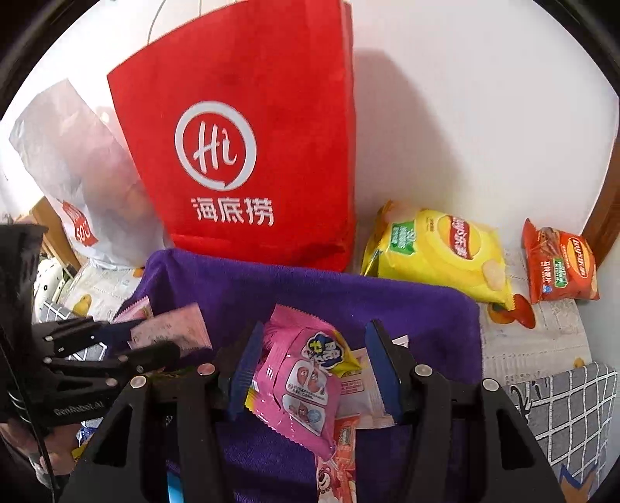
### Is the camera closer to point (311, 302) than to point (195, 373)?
No

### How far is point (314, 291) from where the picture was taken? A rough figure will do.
9 in

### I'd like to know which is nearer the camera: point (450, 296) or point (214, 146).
Point (214, 146)

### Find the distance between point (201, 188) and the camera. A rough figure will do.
8 in

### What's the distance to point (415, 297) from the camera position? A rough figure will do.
8 in

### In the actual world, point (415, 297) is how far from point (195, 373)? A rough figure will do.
8 in

